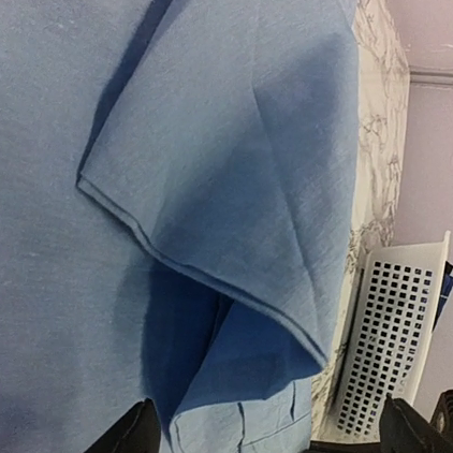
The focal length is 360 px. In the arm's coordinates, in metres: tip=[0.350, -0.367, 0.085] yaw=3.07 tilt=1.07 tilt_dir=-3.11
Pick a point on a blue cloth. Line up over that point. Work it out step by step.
Blue cloth: at (132, 301)
Where the gripper would land: (111, 346)
Offset right in the picture ≈ 0.015 m
Offset up in the picture ≈ 0.014 m
Picture right, in the arm's axes = (cos(yaw), sin(yaw)) = (cos(3.07), sin(3.07)) = (-0.997, 0.072)
Picture up, in the arm's axes = (-sin(yaw), cos(yaw)) = (-0.072, -0.997)
Move = offset right * picture right + offset up * picture up = 0.015 * (-0.997, 0.072) + 0.014 * (-0.072, -0.997) = (-0.016, -0.013) m
New position = tip + move = (0.350, -0.367) + (-0.016, -0.013) = (0.334, -0.380) m
Distance to move = sqrt((-0.016)^2 + (-0.013)^2) = 0.021 m
Lined up before moving (within 0.02 m)? 0.021 >= 0.02, so no
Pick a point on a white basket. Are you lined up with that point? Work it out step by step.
White basket: at (396, 302)
Where the gripper would land: (111, 346)
Offset right in the picture ≈ 0.330 m
Offset up in the picture ≈ -0.136 m, after correcting for the viewing angle (in raw pixels, the point is above the landing spot)
Picture right, in the arm's axes = (cos(yaw), sin(yaw)) = (cos(3.07), sin(3.07)) = (-0.997, 0.072)
Picture up, in the arm's axes = (-sin(yaw), cos(yaw)) = (-0.072, -0.997)
Move = offset right * picture right + offset up * picture up = 0.330 * (-0.997, 0.072) + (-0.136) * (-0.072, -0.997) = (-0.319, 0.159) m
New position = tip + move = (0.350, -0.367) + (-0.319, 0.159) = (0.031, -0.208) m
Distance to move = sqrt((-0.319)^2 + 0.159^2) = 0.356 m
Lined up (within 0.02 m)? 0.356 >= 0.02, so no
